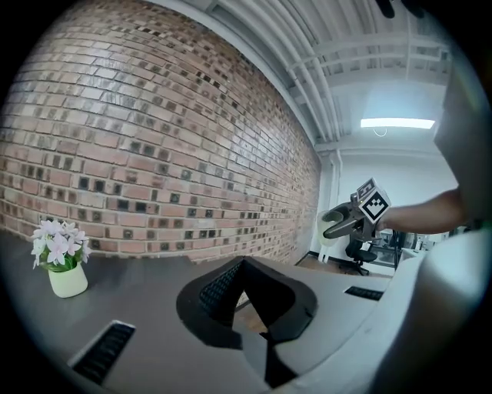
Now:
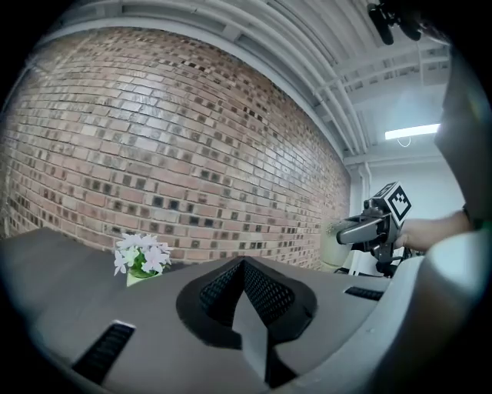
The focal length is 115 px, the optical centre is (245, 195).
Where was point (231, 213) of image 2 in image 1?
[170, 195]
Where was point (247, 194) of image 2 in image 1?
[191, 171]
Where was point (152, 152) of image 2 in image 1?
[81, 126]
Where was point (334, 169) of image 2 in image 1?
[305, 154]
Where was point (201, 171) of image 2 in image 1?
[130, 143]
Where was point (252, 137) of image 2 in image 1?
[203, 103]
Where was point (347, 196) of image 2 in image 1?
[317, 182]
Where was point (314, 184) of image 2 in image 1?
[281, 166]
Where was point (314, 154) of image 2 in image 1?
[283, 134]
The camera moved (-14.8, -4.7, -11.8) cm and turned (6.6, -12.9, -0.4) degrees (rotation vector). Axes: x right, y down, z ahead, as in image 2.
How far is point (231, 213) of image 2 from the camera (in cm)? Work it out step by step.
In image 1: (170, 195)
Lens distortion: too large to triangulate
Estimated depth ≈ 66.3 cm
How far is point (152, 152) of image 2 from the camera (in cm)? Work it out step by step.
In image 1: (81, 126)
Lens distortion: too large to triangulate
Estimated depth ≈ 44.1 cm
